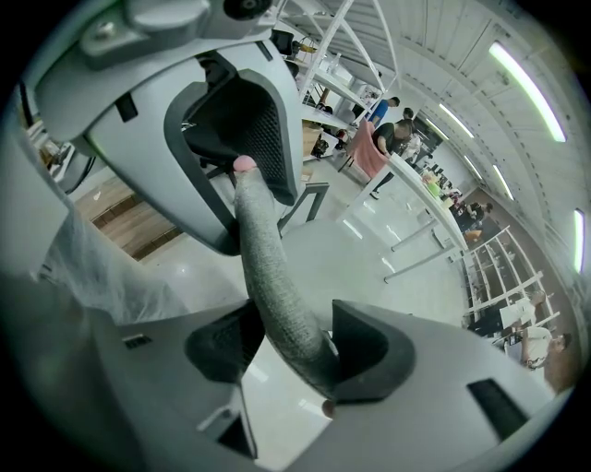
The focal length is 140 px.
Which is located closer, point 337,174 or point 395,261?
point 395,261

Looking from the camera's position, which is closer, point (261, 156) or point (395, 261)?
point (261, 156)

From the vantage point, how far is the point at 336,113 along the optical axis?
2103mm

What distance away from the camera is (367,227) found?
5.040 ft

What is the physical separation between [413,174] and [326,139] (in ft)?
4.361

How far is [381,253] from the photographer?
137.6 centimetres

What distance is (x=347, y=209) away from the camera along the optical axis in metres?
1.101

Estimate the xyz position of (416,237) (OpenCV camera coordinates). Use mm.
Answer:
(1286, 61, 1206)

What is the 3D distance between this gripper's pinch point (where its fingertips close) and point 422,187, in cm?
97.0

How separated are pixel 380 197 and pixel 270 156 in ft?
8.550

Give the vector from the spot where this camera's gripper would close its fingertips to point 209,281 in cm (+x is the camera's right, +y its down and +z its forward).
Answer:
(-50.2, 24.0, 60.2)

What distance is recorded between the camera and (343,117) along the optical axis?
1998 millimetres

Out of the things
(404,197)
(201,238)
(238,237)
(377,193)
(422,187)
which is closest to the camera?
(201,238)

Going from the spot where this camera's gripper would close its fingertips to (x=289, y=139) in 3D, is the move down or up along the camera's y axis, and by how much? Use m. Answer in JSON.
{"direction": "up", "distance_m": 0.125}

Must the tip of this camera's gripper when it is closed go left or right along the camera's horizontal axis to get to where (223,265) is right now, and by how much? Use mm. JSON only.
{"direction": "left", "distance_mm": 442}

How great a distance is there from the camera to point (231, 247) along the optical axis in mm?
98

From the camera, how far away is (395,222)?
6.279 feet

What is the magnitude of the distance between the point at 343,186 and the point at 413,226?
1.651m

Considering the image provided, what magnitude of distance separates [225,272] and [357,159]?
83.59 inches

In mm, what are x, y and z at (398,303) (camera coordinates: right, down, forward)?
(1006, 712, 1093)

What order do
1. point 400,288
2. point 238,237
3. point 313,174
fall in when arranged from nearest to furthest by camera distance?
1. point 238,237
2. point 400,288
3. point 313,174

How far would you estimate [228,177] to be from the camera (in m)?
1.168

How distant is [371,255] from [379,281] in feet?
0.888

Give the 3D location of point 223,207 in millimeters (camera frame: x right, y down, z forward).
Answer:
(-51, -17, 89)

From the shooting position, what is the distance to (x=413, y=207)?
276.3 cm

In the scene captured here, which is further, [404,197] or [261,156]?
[404,197]

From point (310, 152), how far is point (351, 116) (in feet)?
4.548
